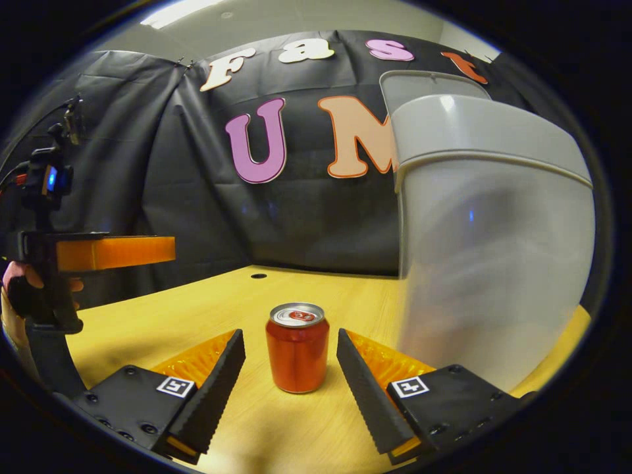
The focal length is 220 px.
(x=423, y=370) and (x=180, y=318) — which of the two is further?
(x=180, y=318)

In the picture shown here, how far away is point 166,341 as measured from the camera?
226 millimetres

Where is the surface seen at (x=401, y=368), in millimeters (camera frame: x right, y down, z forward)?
(47, 77, 83)

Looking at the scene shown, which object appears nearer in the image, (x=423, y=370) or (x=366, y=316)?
(x=423, y=370)

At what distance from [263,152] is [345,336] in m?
0.644

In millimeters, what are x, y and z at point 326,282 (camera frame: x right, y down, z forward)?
(32, 152, 615)

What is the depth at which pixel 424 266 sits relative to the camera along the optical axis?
0.390 feet

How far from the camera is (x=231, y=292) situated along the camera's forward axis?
52.0 centimetres

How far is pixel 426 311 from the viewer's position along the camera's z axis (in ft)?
0.387

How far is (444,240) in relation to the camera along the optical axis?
0.342 ft

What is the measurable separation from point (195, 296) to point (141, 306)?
0.512 ft

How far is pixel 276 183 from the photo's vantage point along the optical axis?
641mm

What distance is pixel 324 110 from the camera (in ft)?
1.747

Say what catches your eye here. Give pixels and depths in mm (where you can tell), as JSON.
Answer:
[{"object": "garbage bin", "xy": [492, 224]}, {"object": "pop can", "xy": [297, 347], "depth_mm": 150}, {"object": "wooden desktop", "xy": [189, 316], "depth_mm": 337}]

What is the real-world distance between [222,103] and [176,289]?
79.3 cm

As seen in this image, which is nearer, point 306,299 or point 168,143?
point 306,299

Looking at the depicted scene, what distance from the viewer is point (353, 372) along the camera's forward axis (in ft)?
0.308

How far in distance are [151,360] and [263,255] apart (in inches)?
24.33
